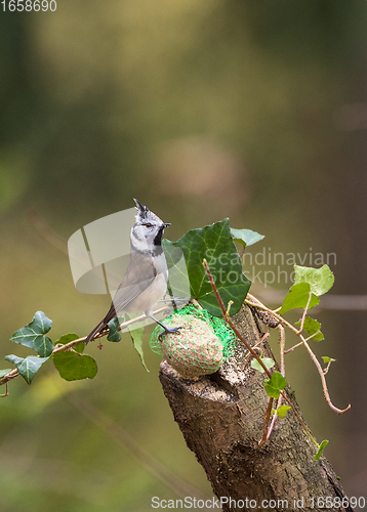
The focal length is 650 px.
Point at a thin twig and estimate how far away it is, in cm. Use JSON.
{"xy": [250, 347], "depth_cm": 49.3}
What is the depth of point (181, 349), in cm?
53.5
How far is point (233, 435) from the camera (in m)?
0.555
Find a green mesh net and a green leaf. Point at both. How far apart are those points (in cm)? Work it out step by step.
Green mesh net: pixel (195, 340), depth ~ 53.8 cm
Green leaf: pixel (217, 263), depth ~ 53.5 cm
Difference across the image ~ 6.6 cm
Depth difference = 53.8 - 53.5 = 0.3 cm
Total distance = sqrt(difference across the image**2 + depth difference**2) = sqrt(6.6**2 + 0.3**2) = 6.6 cm
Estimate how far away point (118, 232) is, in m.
0.647
